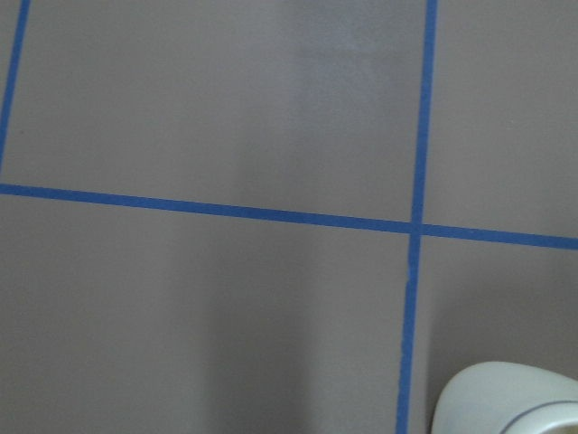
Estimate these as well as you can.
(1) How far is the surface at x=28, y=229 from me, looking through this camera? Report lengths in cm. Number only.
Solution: 39.7
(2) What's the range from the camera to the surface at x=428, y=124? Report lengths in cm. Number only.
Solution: 37.7
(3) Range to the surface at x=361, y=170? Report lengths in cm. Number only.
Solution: 37.8
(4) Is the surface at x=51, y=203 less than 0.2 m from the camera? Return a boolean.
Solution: false
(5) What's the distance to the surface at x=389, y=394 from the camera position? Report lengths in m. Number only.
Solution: 0.358
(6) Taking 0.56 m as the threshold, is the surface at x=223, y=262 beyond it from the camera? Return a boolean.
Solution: false
